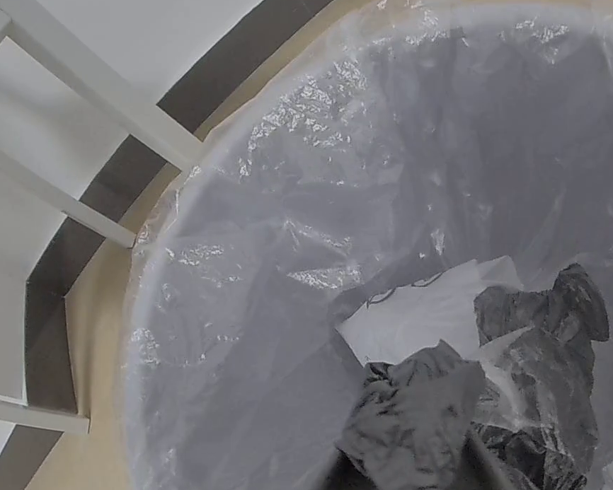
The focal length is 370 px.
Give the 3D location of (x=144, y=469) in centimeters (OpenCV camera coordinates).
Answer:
(-5.9, 7.6, 11.6)

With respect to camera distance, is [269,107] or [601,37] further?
[269,107]

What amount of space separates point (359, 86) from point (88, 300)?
758 millimetres

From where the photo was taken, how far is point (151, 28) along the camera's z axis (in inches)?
22.46

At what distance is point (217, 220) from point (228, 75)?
0.616 m

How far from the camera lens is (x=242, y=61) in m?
0.674

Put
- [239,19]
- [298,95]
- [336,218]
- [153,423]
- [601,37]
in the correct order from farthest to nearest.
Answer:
[239,19]
[336,218]
[298,95]
[153,423]
[601,37]

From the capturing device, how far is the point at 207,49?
0.636m

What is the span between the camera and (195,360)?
0.482 ft

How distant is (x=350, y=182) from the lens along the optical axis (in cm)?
16.5

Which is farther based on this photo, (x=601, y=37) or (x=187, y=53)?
(x=187, y=53)

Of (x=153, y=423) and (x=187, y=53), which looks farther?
(x=187, y=53)

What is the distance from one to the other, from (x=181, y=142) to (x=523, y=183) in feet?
0.964

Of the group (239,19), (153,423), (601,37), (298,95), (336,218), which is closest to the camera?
(601,37)

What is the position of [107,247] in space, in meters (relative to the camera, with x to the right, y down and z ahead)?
(-0.412, 0.011, 0.747)

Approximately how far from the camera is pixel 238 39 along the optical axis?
0.644 meters

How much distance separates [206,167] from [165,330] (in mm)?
68

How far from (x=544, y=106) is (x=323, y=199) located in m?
0.104

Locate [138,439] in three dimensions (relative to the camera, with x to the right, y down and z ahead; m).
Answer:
(-0.062, 0.068, 0.123)

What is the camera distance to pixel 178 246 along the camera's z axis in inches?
6.11

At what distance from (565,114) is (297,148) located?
0.113 m

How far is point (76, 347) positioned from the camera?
26.93 inches

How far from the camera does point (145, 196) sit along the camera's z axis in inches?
28.62
